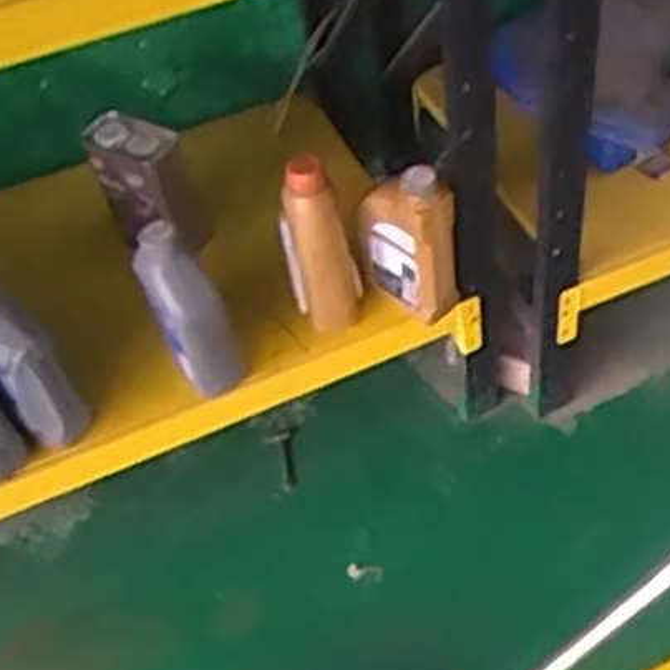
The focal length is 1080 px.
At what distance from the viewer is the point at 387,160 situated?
5.509ft

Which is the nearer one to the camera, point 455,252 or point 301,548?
point 455,252

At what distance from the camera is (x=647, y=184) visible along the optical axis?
4.462ft

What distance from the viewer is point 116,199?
52.26 inches

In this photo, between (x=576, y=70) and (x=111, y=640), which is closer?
(x=576, y=70)

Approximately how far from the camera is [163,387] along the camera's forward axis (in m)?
1.271

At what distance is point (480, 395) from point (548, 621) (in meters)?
0.320

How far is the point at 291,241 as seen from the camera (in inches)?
46.85

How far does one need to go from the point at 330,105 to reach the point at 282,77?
0.102 m

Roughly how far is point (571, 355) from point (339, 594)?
44.3 cm

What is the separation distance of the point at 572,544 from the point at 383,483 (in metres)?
0.266

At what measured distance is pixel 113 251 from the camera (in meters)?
1.508

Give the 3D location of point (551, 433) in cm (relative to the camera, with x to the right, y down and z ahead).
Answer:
(29.2, 13.4, 143.5)

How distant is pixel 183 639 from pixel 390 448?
1.192ft

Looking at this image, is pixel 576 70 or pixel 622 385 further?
pixel 622 385

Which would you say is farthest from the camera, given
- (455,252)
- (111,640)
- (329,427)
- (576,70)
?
(329,427)

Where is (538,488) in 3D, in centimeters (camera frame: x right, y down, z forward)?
(26.7, 20.2, 139.8)

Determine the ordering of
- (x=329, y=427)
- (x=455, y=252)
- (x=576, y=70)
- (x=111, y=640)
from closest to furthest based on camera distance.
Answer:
(x=576, y=70)
(x=455, y=252)
(x=111, y=640)
(x=329, y=427)

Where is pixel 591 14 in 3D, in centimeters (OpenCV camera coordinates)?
(24.5, -30.8, 100.4)

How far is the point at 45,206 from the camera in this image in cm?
151.9

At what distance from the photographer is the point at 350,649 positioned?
128.5 cm

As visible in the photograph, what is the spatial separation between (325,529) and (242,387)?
284mm

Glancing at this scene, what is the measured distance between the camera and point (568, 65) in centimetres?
103.6
